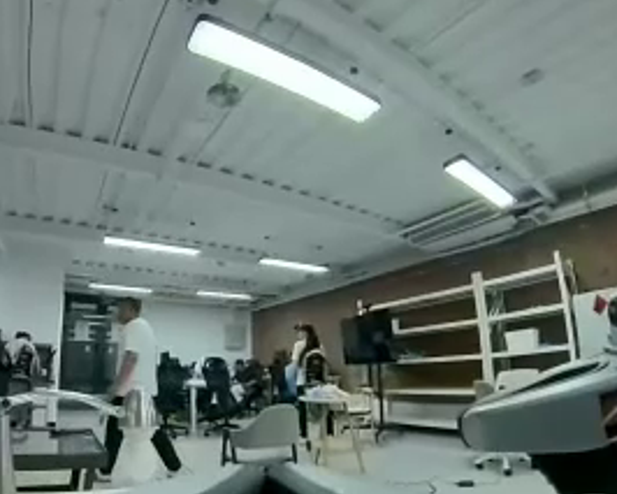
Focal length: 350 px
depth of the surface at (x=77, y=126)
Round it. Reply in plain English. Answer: I'd say 238 cm.
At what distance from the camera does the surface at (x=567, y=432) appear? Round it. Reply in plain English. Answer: Approximately 13 cm.
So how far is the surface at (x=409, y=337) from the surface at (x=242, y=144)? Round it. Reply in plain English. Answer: Close to 359 cm.
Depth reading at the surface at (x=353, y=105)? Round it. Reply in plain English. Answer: 203 cm.
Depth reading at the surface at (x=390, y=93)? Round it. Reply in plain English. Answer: It's 248 cm away.
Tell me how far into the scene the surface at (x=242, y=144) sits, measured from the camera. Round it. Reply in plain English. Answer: The camera is 294 cm from the surface at (x=242, y=144).
